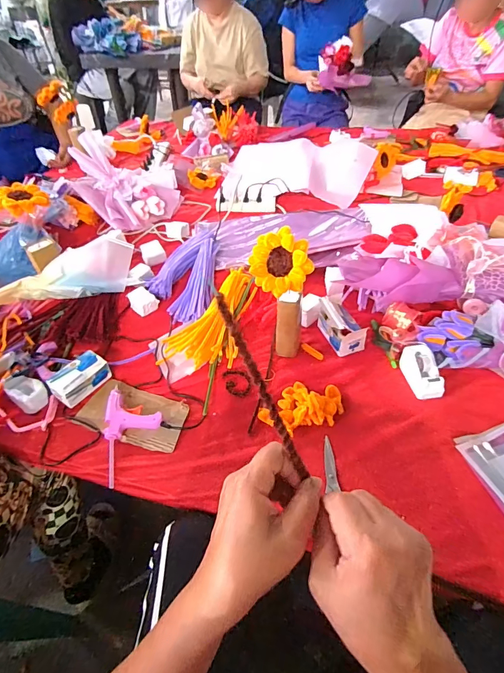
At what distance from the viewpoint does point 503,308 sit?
29.10 inches

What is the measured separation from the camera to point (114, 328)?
0.895 m

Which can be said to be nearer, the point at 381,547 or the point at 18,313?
the point at 381,547

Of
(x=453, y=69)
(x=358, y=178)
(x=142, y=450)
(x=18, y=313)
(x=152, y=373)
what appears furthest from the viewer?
(x=453, y=69)

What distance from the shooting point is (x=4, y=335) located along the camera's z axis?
34.53 inches

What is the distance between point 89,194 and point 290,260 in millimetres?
930

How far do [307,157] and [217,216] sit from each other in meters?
0.490

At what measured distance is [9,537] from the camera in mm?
679

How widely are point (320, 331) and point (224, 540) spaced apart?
2.107ft

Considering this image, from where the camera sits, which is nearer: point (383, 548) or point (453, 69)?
point (383, 548)

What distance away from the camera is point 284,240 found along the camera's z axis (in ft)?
2.081

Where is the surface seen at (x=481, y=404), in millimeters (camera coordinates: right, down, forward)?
(423, 125, 708)

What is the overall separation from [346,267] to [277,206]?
0.485 metres

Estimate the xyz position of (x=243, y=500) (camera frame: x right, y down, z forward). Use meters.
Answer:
(-0.006, 0.122, 0.281)

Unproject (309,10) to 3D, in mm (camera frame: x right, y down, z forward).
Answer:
(265, -1514, 1790)

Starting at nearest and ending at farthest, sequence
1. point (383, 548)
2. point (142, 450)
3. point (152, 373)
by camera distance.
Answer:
point (383, 548) → point (142, 450) → point (152, 373)

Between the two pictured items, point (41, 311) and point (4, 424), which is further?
point (41, 311)

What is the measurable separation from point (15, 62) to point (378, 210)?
5.577ft

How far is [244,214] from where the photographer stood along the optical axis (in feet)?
4.306

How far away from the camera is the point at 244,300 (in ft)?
3.035

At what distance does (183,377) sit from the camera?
2.585 feet

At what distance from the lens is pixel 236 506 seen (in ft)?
0.926

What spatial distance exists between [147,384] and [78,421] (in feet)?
0.489
